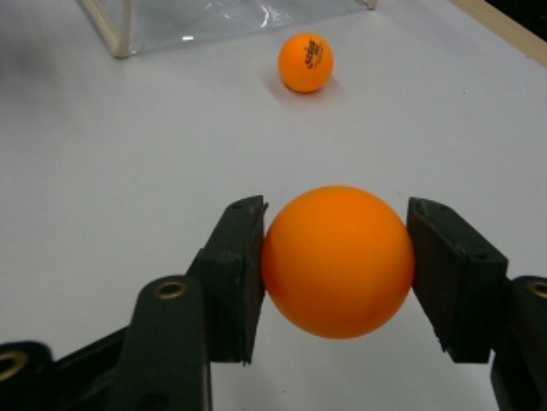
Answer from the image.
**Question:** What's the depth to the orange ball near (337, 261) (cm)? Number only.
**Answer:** 8

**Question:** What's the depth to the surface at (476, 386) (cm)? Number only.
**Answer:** 17

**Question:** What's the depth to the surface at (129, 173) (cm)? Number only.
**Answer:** 22

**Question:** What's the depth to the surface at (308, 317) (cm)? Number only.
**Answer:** 8

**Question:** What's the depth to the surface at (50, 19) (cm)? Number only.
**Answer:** 30

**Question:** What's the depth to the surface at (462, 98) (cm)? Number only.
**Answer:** 29

